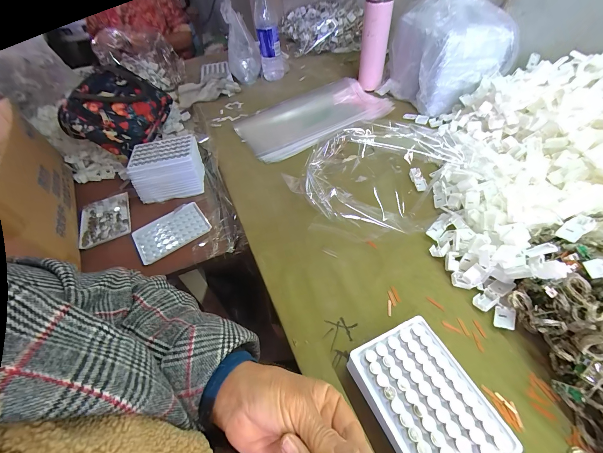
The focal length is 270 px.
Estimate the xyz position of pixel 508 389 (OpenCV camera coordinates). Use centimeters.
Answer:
(21.9, 17.2, 28.2)

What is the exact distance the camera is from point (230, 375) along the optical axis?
0.23m

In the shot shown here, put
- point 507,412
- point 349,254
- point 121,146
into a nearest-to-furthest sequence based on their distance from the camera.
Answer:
point 507,412, point 349,254, point 121,146

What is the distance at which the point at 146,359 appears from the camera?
217mm

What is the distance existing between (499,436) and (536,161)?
15.98 inches

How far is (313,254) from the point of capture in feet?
1.32

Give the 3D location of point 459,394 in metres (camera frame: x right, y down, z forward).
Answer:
(0.149, 0.158, 0.251)

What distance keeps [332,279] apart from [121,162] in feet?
2.01

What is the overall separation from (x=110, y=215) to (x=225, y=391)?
1.591 feet

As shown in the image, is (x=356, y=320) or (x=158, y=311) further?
(x=356, y=320)

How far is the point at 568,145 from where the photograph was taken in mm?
410

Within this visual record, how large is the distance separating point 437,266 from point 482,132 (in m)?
0.30

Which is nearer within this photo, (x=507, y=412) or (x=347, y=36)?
(x=507, y=412)

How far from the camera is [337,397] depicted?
0.23 meters

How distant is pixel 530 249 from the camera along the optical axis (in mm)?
316

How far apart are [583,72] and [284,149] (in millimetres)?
520

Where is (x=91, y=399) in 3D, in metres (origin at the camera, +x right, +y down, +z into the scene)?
(-0.124, 0.102, 0.157)

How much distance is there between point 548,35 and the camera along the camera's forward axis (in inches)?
20.56

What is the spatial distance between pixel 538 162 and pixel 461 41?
270mm

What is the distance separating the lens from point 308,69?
0.88 m

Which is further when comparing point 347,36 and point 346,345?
point 347,36

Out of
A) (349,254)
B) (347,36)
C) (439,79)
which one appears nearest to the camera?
(349,254)

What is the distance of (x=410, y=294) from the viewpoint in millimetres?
351
